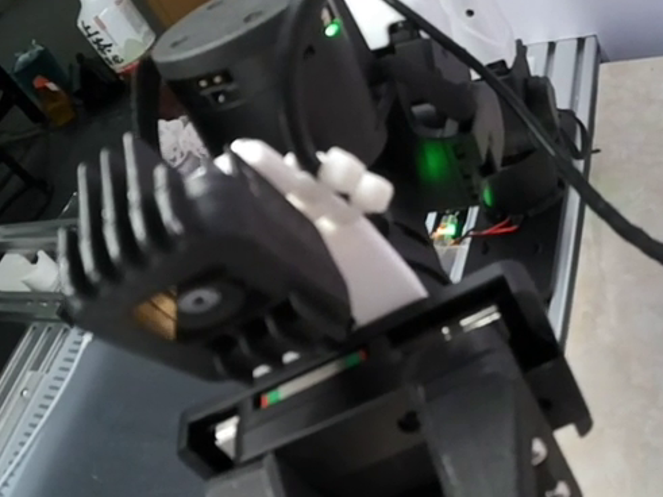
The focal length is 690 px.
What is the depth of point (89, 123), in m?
3.186
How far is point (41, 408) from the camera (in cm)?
66.4
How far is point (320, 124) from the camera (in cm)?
19.7
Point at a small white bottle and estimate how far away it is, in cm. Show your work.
Pixel: (112, 24)
Edge pixels: (85, 35), (131, 1)
Size in the image = sqrt((131 - 85)**2 + (35 - 1)**2) = 57 px
Real size ~ 7.2 cm
Depth = focal length * real size / size in the image = 690 * 7.2 / 57 = 87.2 cm
